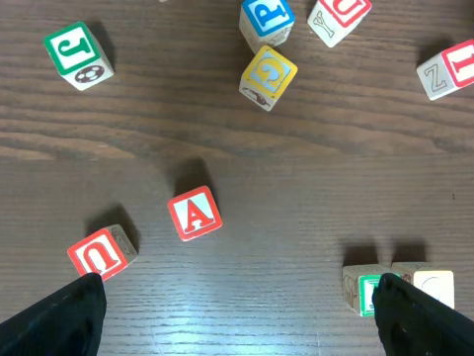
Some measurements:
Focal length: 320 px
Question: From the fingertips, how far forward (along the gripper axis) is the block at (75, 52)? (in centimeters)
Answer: 16.0 centimetres.

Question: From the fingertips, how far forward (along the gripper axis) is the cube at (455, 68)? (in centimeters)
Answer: 17.4 centimetres.

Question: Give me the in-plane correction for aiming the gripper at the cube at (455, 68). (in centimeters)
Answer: Right by 16.0 centimetres, then up by 4.2 centimetres.

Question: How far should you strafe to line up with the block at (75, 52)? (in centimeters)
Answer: Left by 10.9 centimetres.

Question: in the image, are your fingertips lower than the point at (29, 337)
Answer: No.

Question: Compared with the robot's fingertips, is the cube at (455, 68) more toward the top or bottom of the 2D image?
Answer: Top.

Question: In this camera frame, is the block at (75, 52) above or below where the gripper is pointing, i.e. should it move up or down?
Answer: Up.

